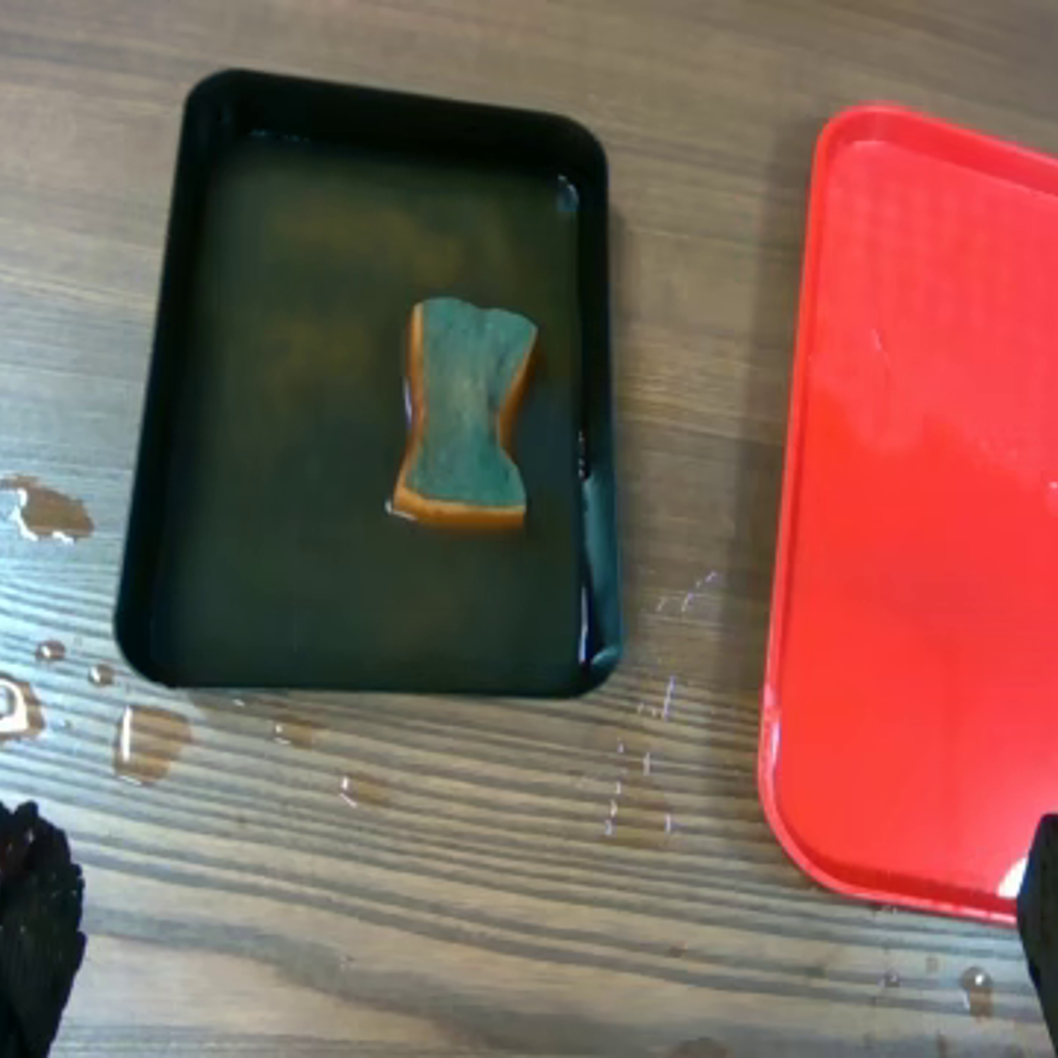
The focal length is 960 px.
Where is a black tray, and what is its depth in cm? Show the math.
Location: (365, 201)
Edge pixels: (360, 690), (438, 101)
Apparent size = √((438 − 360)² + (690 − 101)²) = 594 px
Physical size ≈ 25.8 cm
Distance = focal length × physical size ÷ apparent size = 960 × 25.8 ÷ 594 = 41.7 cm
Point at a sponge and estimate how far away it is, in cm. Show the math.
Location: (471, 342)
Edge pixels: (457, 523), (472, 306)
Apparent size = √((472 − 457)² + (523 − 306)²) = 218 px
Physical size ≈ 9.3 cm
Distance = focal length × physical size ÷ apparent size = 960 × 9.3 ÷ 218 = 41.0 cm
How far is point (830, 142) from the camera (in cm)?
49.7
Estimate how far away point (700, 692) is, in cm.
41.0
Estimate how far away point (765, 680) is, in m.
0.407
